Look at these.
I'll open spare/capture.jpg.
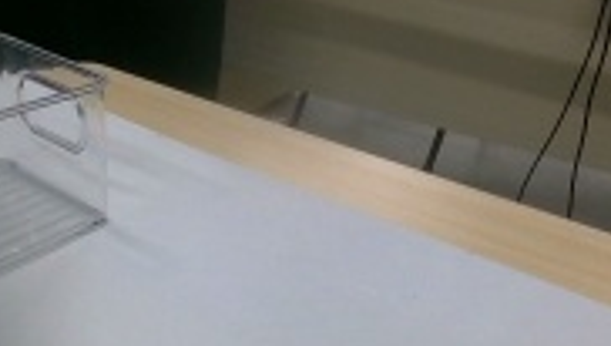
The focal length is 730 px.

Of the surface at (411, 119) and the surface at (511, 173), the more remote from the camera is the surface at (511, 173).
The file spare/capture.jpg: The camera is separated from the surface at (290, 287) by 1.0 ft.
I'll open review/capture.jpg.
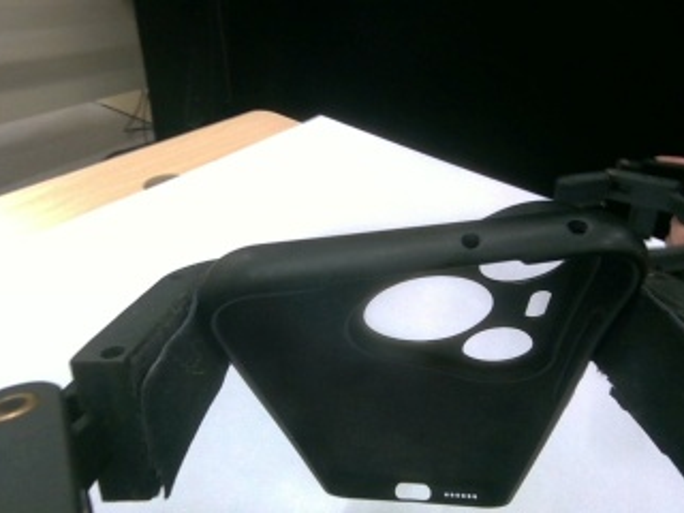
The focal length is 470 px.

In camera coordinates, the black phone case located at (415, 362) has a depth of 0.3 ft.
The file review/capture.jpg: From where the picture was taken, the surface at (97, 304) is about 1.0 ft away.
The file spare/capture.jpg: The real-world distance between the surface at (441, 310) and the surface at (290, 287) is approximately 0.2 ft.
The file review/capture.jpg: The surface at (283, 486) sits 0.8 ft from the camera.
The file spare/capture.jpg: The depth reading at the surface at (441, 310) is 1.0 ft.
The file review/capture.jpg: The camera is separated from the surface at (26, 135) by 6.0 ft.
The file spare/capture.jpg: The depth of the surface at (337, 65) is 5.4 ft.
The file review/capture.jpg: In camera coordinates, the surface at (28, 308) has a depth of 1.0 ft.
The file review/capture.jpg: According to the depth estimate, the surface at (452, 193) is 1.7 ft from the camera.
